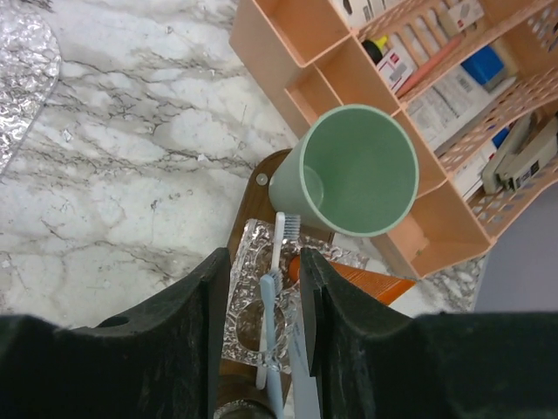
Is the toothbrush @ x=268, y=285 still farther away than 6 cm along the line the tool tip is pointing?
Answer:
No
